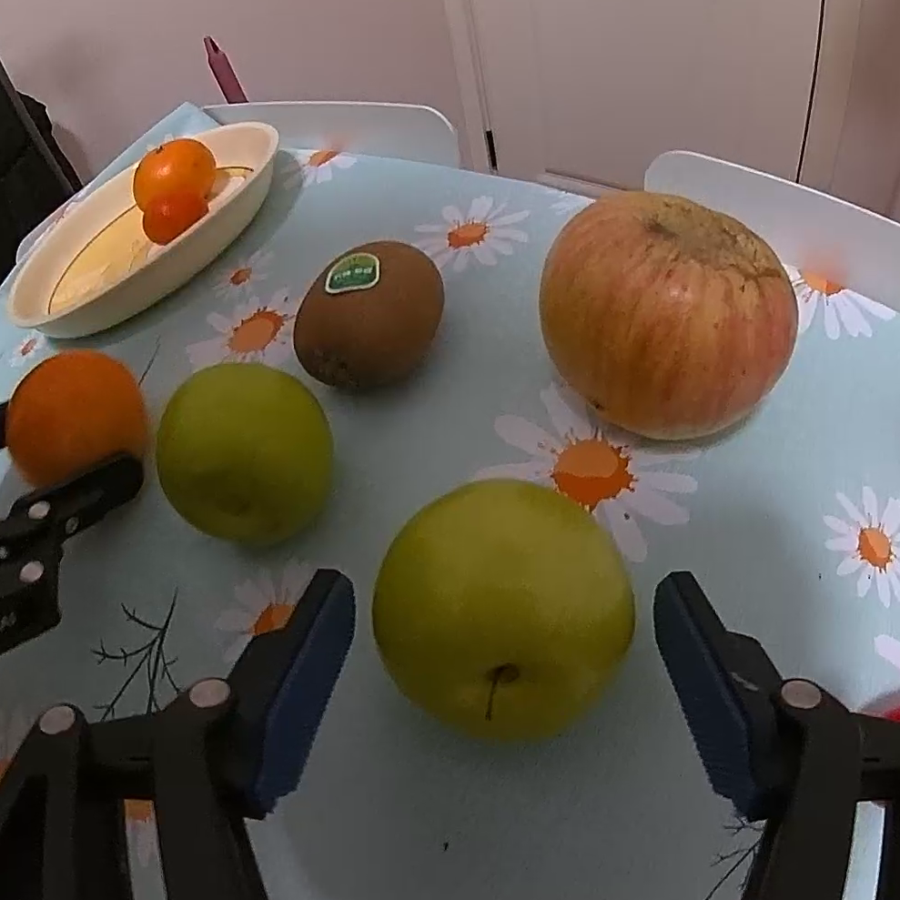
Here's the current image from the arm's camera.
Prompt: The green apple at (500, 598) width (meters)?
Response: 0.049 m wide.

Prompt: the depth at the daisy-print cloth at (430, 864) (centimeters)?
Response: Close to 10.2 cm.

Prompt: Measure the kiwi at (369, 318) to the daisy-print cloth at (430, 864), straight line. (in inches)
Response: Just about 5.9 in.

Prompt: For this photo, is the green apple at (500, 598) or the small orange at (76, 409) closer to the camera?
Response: It looks like the green apple is nearer.

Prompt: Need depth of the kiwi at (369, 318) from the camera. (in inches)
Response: Maybe 6.4 in.

